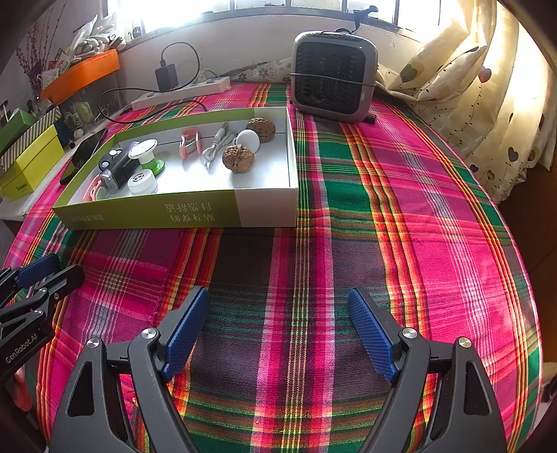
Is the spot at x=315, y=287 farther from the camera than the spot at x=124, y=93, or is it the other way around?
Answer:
The spot at x=124, y=93 is more distant.
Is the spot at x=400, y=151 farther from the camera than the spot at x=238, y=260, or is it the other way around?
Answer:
The spot at x=400, y=151 is more distant.
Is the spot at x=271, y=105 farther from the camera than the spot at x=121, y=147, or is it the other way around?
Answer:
The spot at x=271, y=105 is more distant.
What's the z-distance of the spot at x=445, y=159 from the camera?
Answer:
About 22.6 cm from the camera.
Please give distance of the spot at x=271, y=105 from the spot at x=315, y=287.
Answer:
Straight line: 30.2 cm.
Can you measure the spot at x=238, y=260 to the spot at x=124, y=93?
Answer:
Approximately 72.7 cm.
